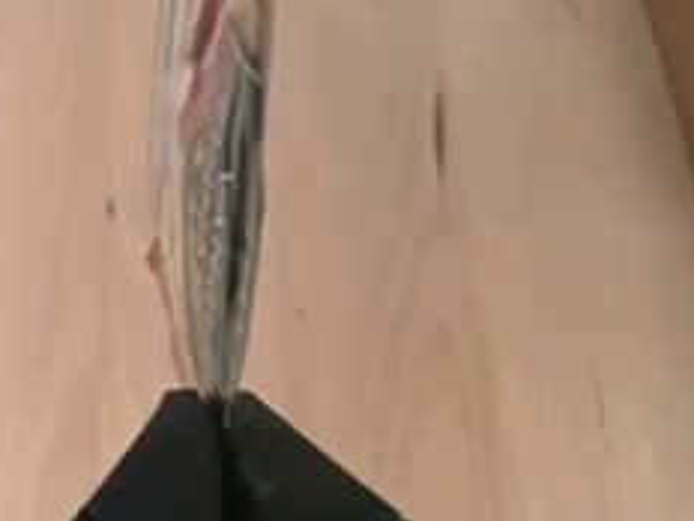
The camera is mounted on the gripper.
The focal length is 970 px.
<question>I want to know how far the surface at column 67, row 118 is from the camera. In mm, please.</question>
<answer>281 millimeters.</answer>
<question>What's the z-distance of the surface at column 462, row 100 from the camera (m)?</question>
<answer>0.267 meters.</answer>
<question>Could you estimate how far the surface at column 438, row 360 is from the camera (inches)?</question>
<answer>9.2 inches.</answer>
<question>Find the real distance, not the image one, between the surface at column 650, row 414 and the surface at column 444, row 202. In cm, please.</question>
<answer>6.9 centimeters.</answer>
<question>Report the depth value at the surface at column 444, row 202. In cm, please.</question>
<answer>25.3 centimeters.</answer>
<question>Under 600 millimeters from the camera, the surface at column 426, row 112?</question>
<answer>Yep.</answer>
